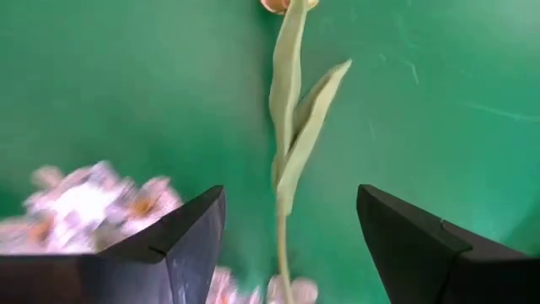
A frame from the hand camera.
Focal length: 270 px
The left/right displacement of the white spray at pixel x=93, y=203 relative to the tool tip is 11 cm to the left.
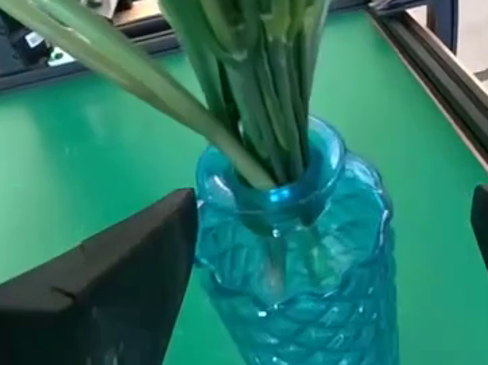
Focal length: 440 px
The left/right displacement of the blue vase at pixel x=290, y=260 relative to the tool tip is 1 cm to the left.
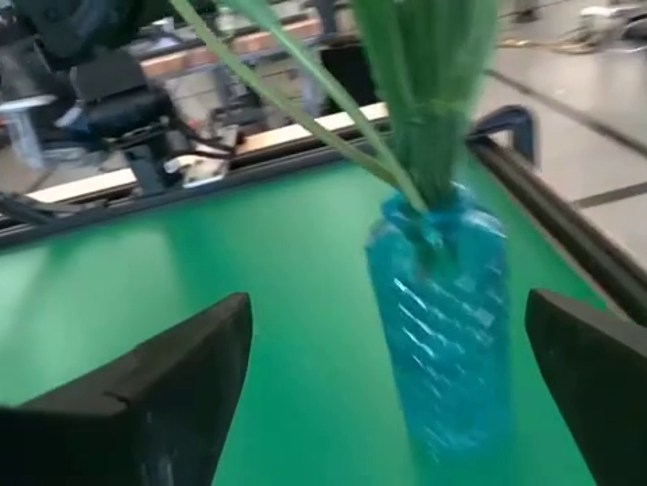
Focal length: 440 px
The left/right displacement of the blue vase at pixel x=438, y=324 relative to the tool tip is 3 cm to the right.
